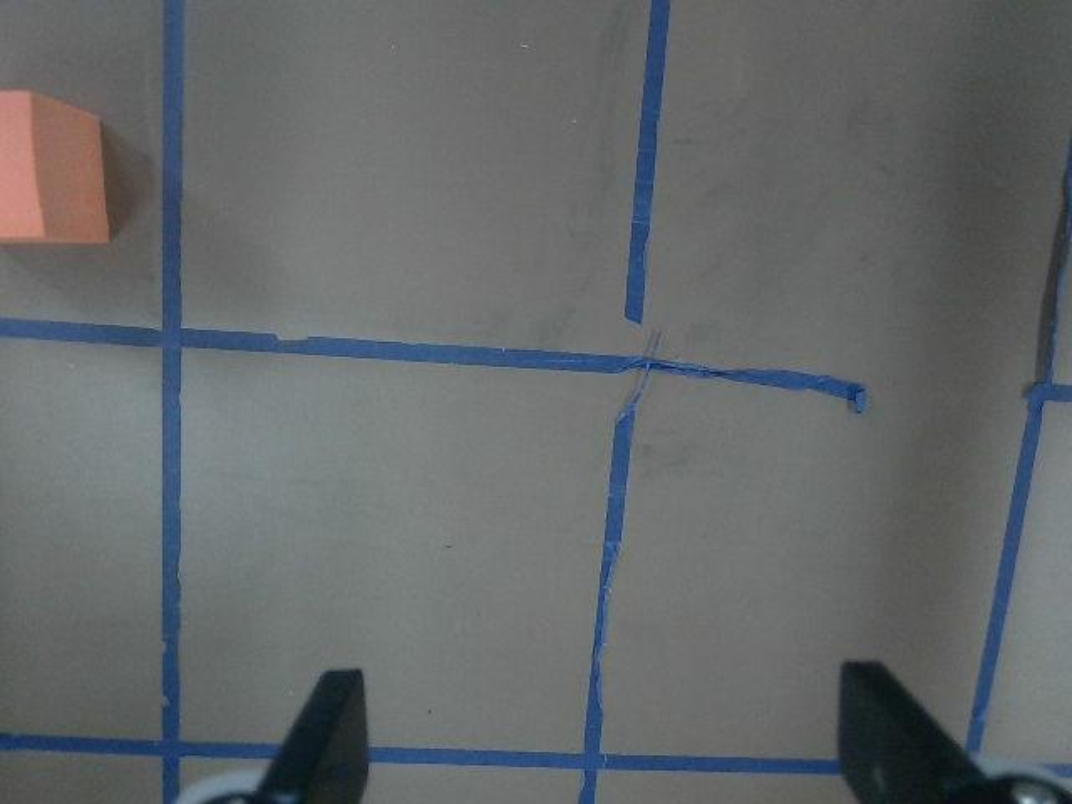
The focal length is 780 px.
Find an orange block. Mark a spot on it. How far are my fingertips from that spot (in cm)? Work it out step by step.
Where the fingertips would meet: at (597, 684), depth ≈ 16.0 cm
Orange block: at (51, 141), depth ≈ 35.2 cm
Ahead = object depth - fingertip depth = 35.2 - 16.0 = 19.2 cm
Right of the fingertips ≈ -23.4 cm
Down from the fingertips ≈ -17.8 cm
Straight-line distance = √(ahead² + right² + down²) = √(19.2² + (-23.4)² + (-17.8)²) = 35.1 cm
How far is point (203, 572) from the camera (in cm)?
43.3
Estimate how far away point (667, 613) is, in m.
0.45
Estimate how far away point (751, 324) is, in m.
0.43
